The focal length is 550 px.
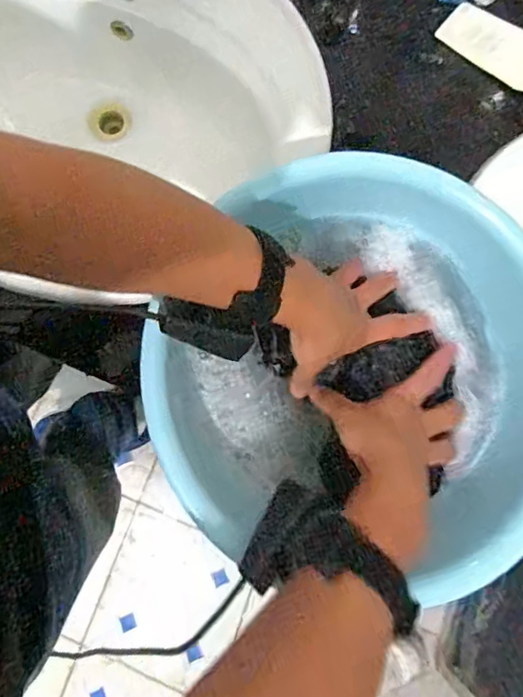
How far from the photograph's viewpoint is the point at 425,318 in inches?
20.29

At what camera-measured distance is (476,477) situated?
51.0 cm

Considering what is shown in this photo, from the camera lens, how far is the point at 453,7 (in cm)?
57.6

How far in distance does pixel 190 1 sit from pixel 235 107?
130 mm

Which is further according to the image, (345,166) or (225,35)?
(225,35)

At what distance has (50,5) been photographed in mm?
541

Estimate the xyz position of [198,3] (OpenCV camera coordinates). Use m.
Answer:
(-0.070, -0.391, 0.552)

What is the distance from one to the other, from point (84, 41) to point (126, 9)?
0.07 metres

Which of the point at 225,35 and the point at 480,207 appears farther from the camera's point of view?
the point at 225,35

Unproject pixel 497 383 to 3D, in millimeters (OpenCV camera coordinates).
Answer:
(211, 23, 534)

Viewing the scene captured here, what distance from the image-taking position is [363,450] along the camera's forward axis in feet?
1.41

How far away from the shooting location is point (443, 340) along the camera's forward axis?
517mm

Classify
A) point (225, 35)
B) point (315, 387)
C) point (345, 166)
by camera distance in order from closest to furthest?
point (345, 166) → point (315, 387) → point (225, 35)

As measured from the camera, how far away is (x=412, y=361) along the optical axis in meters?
0.51

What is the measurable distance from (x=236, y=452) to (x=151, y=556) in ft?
2.92

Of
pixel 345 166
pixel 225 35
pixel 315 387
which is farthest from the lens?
pixel 225 35

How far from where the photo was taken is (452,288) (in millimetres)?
524

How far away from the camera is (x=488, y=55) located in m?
0.57

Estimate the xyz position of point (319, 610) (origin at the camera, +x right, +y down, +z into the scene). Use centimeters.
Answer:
(3.0, 13.9, 34.8)

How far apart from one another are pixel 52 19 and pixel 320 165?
38.7cm

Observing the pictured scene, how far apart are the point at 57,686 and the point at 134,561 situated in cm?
26.9

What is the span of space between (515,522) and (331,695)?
202mm

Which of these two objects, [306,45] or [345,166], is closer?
[345,166]
